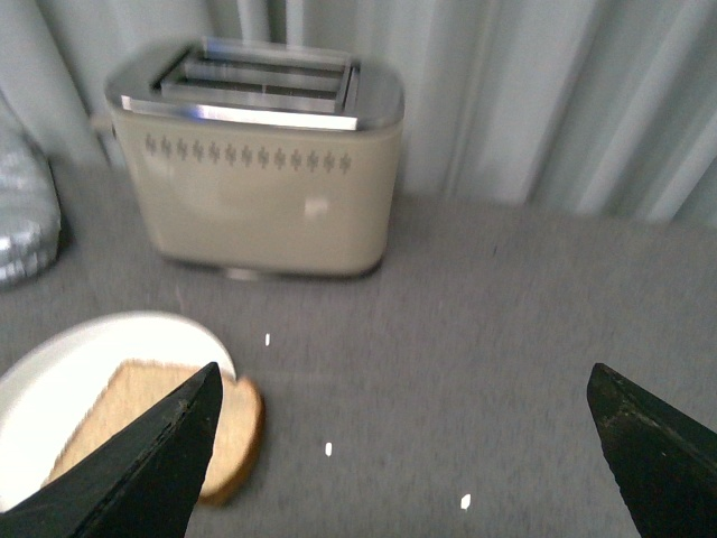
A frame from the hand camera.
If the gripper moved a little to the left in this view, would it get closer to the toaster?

yes

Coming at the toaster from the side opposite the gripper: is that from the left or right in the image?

left

